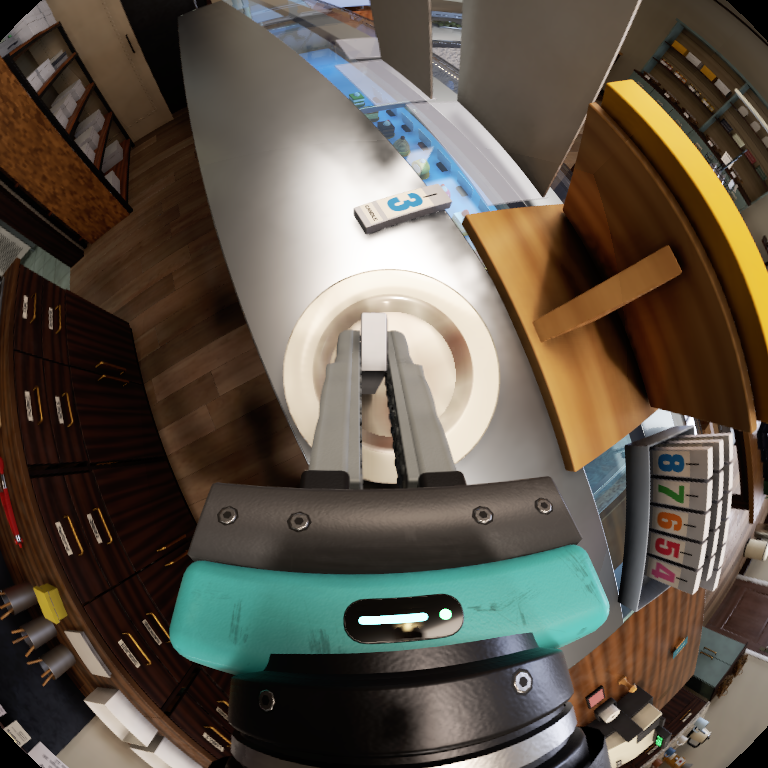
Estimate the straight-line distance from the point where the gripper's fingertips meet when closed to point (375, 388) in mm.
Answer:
38

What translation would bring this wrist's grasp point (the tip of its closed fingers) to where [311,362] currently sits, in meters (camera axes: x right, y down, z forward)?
(-0.048, 0.005, 0.063)

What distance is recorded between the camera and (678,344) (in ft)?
0.53

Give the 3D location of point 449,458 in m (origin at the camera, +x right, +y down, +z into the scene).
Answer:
(0.019, 0.021, 0.085)

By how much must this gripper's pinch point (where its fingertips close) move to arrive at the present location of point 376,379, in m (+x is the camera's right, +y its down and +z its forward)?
(0.003, 0.019, -0.009)

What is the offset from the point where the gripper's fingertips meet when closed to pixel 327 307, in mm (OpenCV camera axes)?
(-38, -39, 69)

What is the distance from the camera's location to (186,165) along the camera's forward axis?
1.57 metres

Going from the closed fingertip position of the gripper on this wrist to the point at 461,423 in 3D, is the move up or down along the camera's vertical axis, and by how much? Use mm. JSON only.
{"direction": "down", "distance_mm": 52}

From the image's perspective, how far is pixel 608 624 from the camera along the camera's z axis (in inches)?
8.85

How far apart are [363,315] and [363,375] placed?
0.03 m

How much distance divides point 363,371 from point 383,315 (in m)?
0.03

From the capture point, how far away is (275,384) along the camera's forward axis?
23.9 cm

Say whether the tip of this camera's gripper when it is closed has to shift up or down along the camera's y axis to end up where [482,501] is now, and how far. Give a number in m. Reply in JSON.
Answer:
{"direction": "down", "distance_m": 0.047}

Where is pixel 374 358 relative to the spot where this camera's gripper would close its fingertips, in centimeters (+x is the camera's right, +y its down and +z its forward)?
(0.3, 1.0, -3.0)

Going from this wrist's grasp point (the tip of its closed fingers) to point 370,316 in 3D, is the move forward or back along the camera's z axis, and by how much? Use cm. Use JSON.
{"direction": "back", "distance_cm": 2.7}

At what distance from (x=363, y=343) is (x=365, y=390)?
0.07 meters

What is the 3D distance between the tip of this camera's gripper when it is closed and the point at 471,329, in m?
0.11

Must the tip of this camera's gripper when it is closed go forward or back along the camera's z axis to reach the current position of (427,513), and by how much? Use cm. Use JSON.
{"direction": "back", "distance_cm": 10.9}

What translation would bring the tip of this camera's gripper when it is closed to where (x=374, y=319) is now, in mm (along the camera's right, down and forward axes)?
(2, -8, -27)

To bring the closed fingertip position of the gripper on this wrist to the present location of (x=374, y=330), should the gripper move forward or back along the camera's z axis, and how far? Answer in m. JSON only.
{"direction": "back", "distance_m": 0.028}
